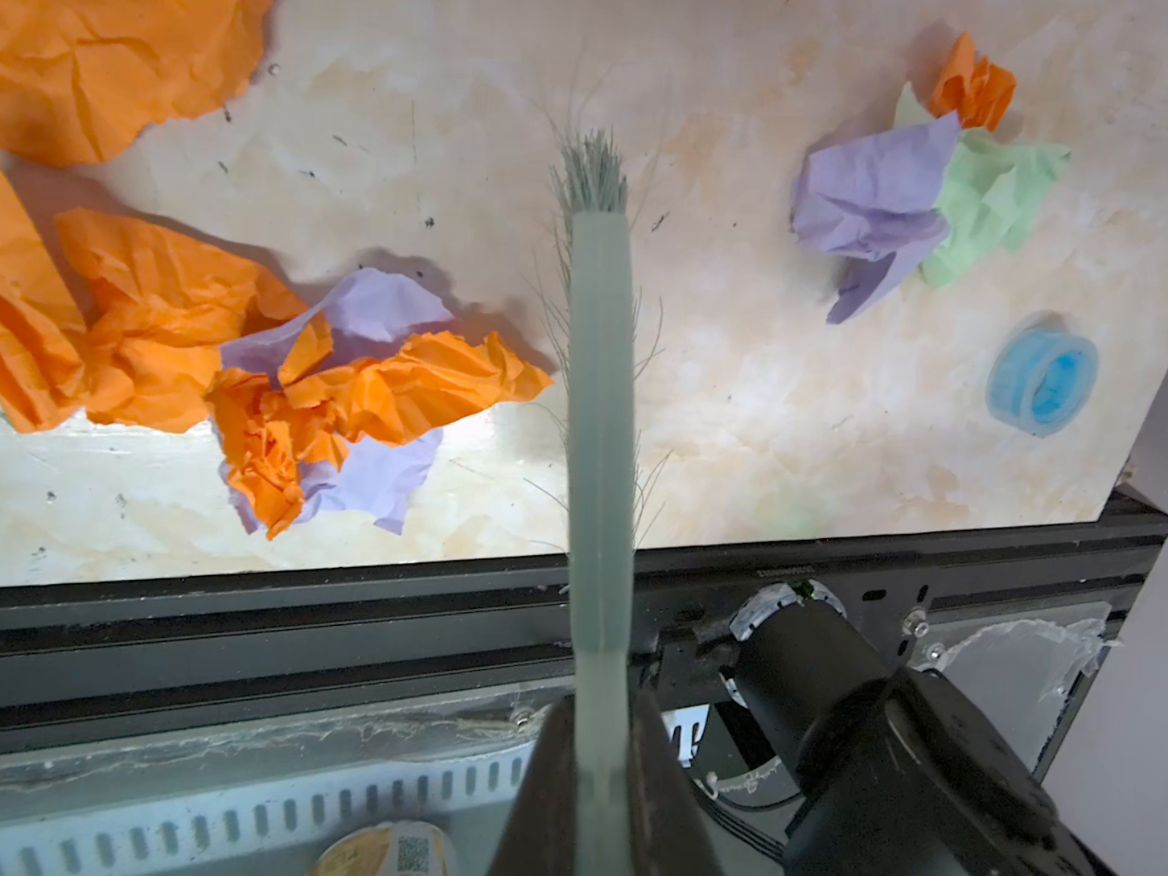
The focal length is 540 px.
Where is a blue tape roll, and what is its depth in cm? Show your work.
Pixel: (1050, 365)
Endpoints: (998, 359), (1087, 399)
Span in the image = sqrt((1087 - 998)**2 + (399 - 359)**2) = 98 px
Real span ~ 5.1 cm
Depth = focal length * real span / span in the image = 540 * 5.1 / 98 = 28.1 cm
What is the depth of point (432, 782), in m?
0.250
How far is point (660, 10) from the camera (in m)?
0.176
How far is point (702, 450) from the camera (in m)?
0.240
